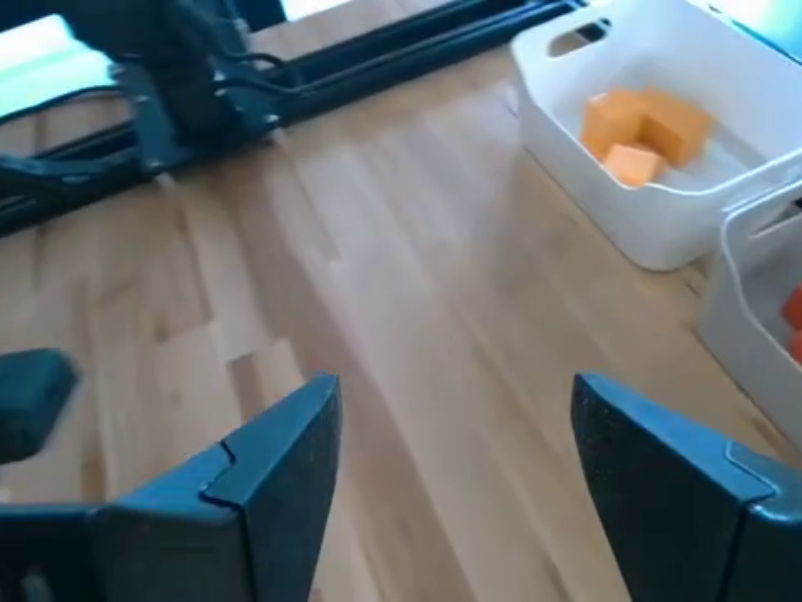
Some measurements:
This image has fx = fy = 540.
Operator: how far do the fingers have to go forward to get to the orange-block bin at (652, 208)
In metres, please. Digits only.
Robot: 0.225
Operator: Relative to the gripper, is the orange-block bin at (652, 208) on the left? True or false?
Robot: false
